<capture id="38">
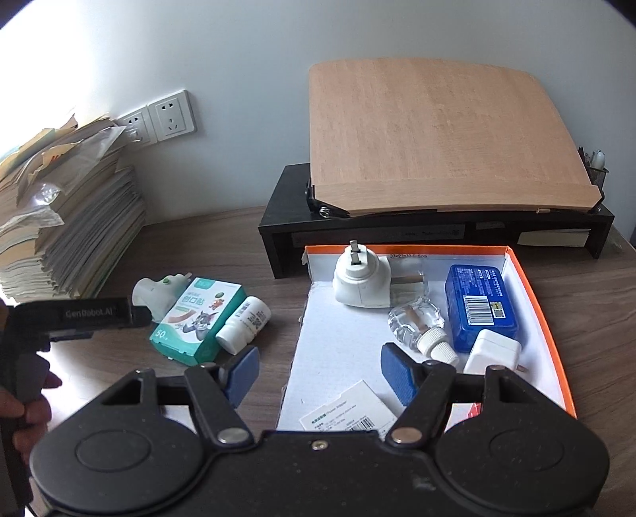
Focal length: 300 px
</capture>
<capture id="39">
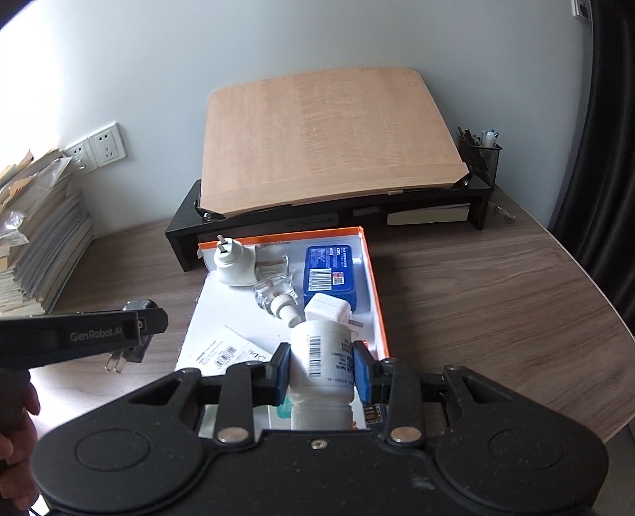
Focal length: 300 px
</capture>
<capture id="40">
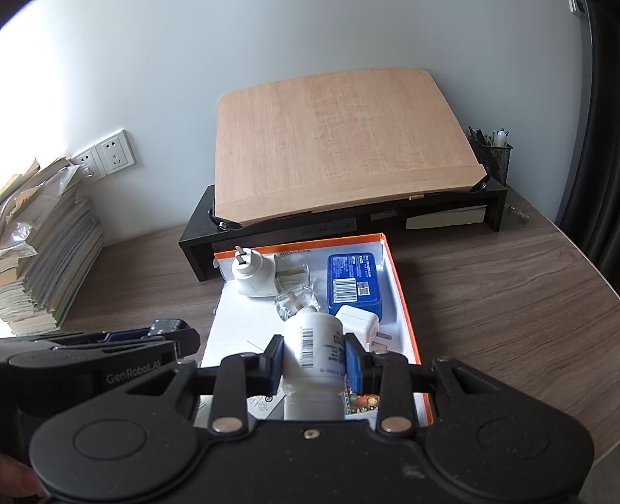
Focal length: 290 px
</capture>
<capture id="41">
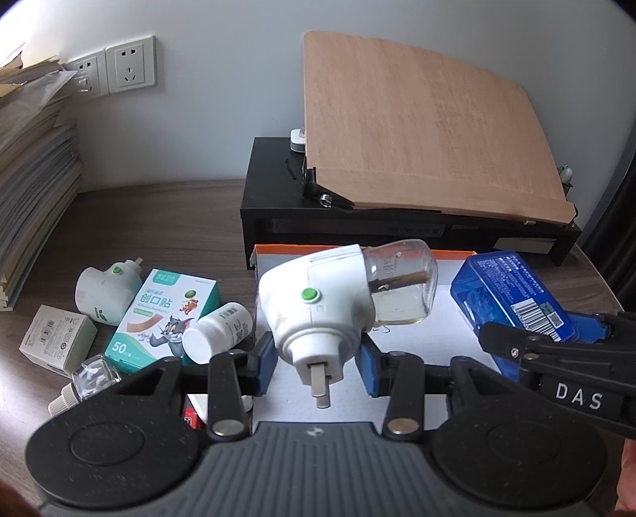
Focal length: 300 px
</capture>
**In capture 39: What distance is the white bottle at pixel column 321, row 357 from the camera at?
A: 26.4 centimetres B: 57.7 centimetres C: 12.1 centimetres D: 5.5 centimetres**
C

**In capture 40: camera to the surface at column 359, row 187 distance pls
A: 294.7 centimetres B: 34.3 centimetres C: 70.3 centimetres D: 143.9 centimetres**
B

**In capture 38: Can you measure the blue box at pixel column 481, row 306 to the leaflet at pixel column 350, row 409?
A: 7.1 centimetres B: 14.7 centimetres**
B

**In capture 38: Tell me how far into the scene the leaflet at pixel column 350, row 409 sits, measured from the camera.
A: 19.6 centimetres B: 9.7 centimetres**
A

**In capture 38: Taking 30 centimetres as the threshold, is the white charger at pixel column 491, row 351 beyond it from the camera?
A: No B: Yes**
A

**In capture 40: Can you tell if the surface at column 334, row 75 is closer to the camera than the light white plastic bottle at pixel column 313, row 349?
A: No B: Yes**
A

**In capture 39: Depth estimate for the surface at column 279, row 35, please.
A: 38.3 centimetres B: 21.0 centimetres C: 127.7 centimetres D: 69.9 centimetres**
A

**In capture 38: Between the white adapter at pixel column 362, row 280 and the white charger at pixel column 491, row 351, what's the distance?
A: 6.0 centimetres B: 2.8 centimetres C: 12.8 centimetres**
C

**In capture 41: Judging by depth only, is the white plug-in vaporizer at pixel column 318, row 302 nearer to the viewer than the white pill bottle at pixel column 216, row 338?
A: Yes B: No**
A

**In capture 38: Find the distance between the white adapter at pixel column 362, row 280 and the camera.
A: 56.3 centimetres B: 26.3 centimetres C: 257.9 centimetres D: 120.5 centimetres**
B

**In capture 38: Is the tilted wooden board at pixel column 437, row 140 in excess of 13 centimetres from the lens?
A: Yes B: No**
A

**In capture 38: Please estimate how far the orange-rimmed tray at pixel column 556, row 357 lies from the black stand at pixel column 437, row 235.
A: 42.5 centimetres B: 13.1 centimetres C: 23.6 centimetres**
C

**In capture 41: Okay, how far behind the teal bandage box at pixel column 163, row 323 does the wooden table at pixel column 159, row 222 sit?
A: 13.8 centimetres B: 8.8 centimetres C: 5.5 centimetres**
A

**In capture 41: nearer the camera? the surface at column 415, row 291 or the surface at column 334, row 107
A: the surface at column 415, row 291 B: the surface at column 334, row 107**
A

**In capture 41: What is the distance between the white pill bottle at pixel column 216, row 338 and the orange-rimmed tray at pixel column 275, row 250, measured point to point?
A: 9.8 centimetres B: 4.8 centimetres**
A

